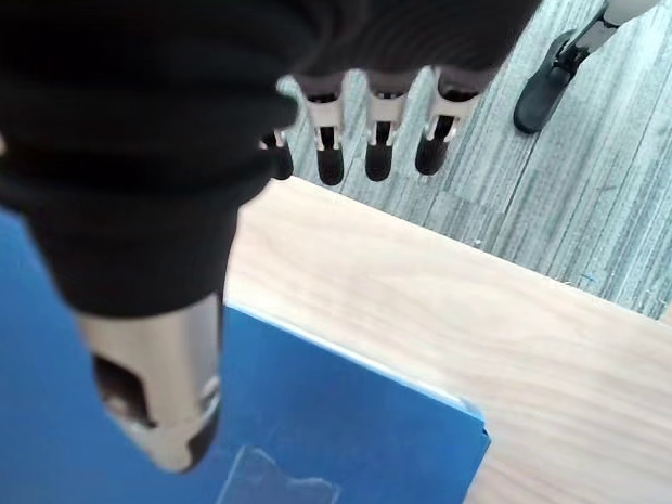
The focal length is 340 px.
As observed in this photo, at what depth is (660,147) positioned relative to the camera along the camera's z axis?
0.724 m

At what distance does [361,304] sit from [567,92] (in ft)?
2.480

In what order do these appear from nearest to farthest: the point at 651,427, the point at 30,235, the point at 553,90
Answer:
the point at 30,235 → the point at 651,427 → the point at 553,90

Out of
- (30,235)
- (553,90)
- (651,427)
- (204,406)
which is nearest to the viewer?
(30,235)

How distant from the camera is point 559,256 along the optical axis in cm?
70.9

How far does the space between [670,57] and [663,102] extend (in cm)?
9.5

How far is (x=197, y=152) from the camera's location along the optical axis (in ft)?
0.167

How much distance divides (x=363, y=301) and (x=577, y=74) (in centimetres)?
78.4

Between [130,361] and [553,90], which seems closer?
[130,361]

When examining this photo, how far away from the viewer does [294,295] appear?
0.242 meters

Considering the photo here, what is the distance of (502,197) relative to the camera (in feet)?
2.363

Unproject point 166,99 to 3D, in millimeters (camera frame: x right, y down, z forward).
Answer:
(-22, -20, 45)

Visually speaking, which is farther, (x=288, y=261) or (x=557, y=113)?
(x=557, y=113)

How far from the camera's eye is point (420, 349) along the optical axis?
23.2 cm

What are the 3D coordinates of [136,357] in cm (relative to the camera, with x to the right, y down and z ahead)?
(-3.8, 2.0, 6.2)

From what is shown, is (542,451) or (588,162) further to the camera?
(588,162)

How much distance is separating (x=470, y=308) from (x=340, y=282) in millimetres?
89

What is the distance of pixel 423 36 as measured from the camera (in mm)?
71

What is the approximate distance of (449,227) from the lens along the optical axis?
720mm

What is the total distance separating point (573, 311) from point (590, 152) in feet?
2.125

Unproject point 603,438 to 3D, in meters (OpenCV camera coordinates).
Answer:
(0.173, 0.121, 0.226)

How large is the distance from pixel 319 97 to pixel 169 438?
121 millimetres

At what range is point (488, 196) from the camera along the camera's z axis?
722mm
